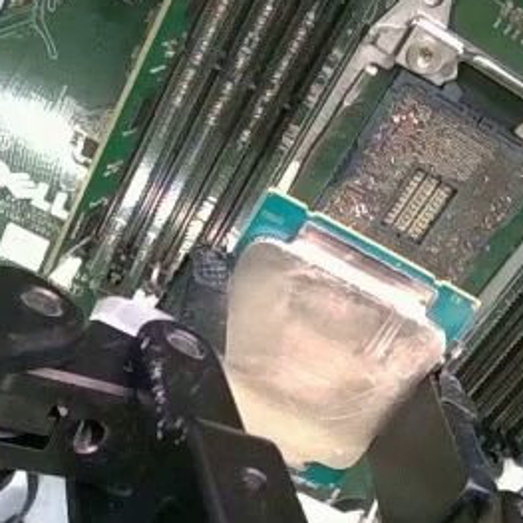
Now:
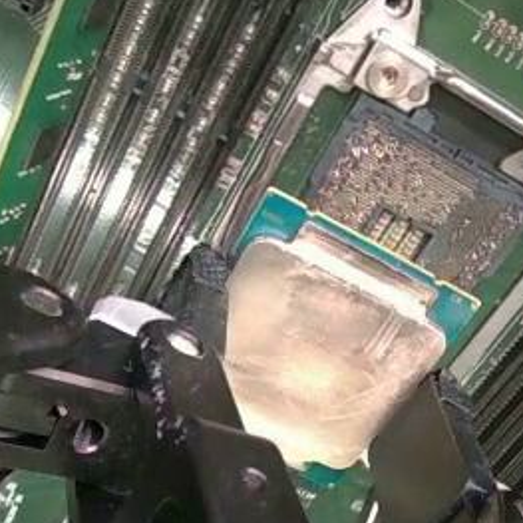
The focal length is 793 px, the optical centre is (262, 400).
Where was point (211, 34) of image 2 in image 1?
[280, 20]
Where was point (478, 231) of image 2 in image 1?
[496, 187]
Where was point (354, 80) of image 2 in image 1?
[396, 58]
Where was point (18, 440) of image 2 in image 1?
on the gripper
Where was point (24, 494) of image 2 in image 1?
hidden
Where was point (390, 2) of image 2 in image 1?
out of view
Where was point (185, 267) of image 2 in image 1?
on the gripper
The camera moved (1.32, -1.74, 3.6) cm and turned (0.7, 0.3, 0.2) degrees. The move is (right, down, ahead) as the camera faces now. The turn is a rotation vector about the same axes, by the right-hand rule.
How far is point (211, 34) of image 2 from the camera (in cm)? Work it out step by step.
Match in image 1: (280, 20)
Lens distortion: small
Without the rotation = (280, 20) rotated by (-0.7, -0.3, -0.2) degrees = (274, 32)
Shift in x = 274 − 211 = 63 px
Pixels from centre = 274 − 262 = 12 px
Depth = (focal length × move right − pixels from centre × move ahead) / shift = (793 × 1.32 − 12 × 3.6) / 63 = (1046.76 − 43.2) / 63 = 1003.56 / 63 = 15.9 cm
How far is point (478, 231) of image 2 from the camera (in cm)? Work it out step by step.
Match in image 1: (496, 187)
Lens distortion: small
Without the rotation = (496, 187) rotated by (-0.7, -0.3, -0.2) degrees = (490, 197)
Shift in y = 197 − 231 = -34 px
Pixels from centre = 197 − 400 = -203 px
Depth = (focal length × move down − pixels from centre × move ahead) / shift = (793 × (-1.74) − (-203) × 3.6) / (-34) = (-1379.82 − (-730.8)) / (-34) = -649.02 / (-34) = 19.1 cm
